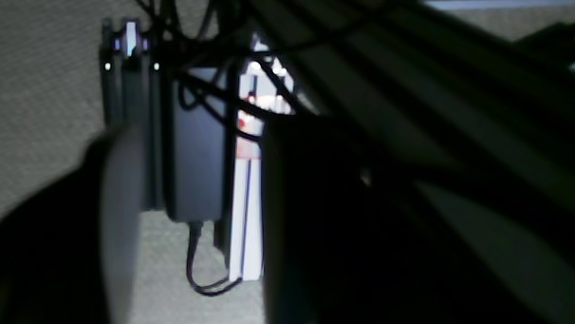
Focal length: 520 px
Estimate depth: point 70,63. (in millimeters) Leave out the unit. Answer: 567
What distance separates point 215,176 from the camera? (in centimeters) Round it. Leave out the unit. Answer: 63
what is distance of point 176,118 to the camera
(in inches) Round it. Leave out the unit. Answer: 23
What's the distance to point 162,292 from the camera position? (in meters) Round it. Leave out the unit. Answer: 0.75
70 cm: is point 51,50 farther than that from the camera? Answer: no
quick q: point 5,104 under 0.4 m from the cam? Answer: no
